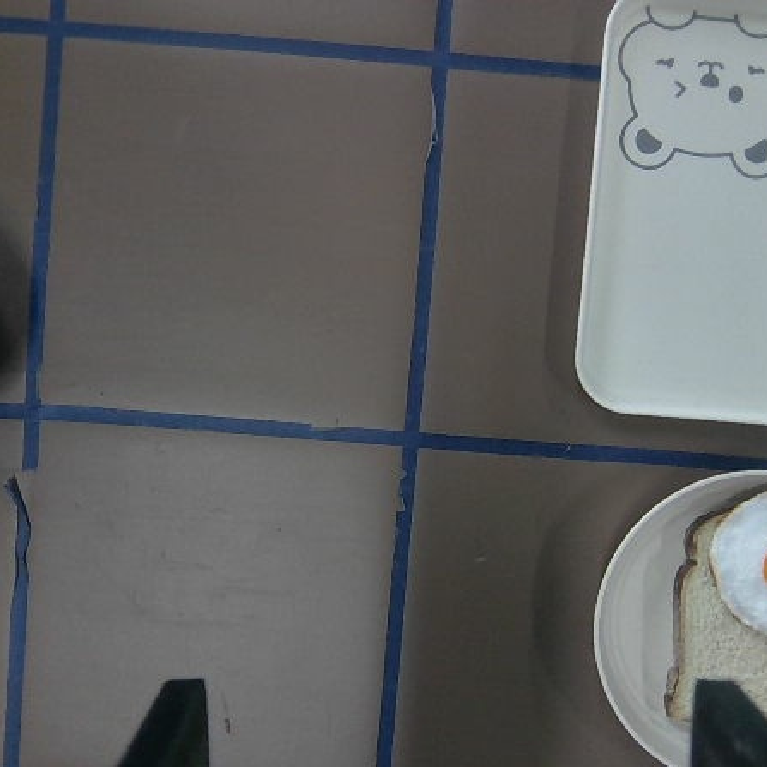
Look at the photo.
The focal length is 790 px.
Input: How far do I shift left or right to line up with the plate at 635,656?
Output: right 0.148 meters
Input: What tool-frame translation puts the tip on the tray at 757,256?
Output: right 0.224 meters, up 0.121 meters and forward 0.354 meters
Input: What advance is still needed to bring the fingertips level with the plate at 635,656?
Output: ~0.330 meters
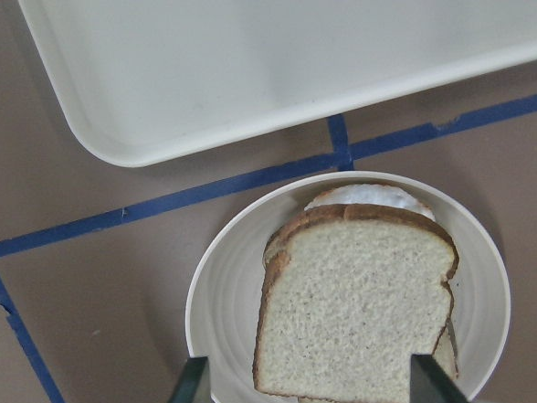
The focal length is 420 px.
Input: How far do I shift left or right to line up with the bread at 357,299?
Output: right 0.032 meters
Input: What advance is still needed to bring the fingertips level with the plate at 223,305?
Output: ~0.111 meters
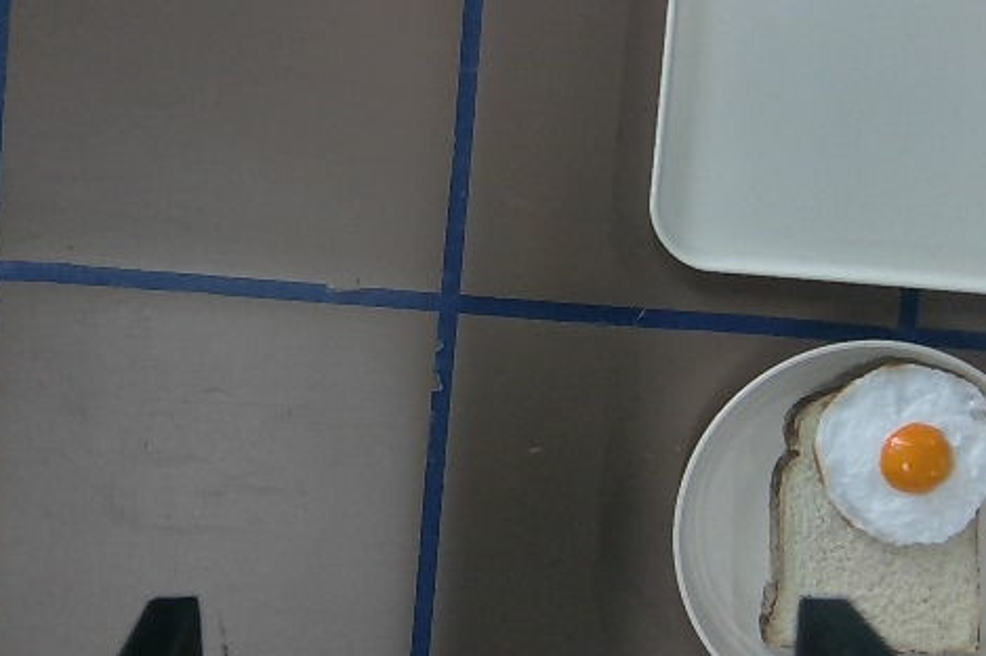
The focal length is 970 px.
Input: How far do I shift left or right to line up with the bread?
Output: right 0.242 meters
Input: What advance is still needed to bring the fingertips level with the bread?
Output: ~0.319 meters
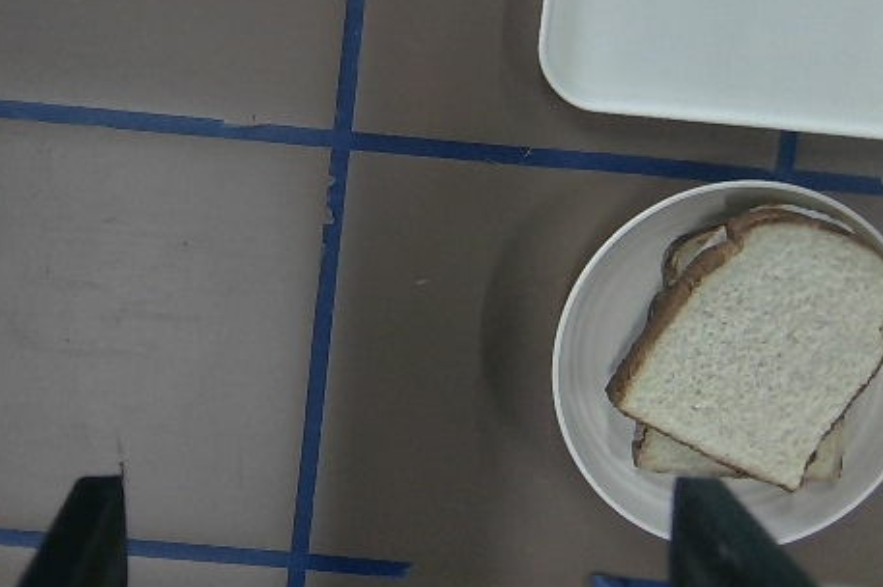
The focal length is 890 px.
Input: How far do I shift left or right to line up with the plate at 619,280?
Output: right 0.147 meters
Input: What advance is still needed to bring the fingertips level with the bread at 762,342?
Output: ~0.288 meters
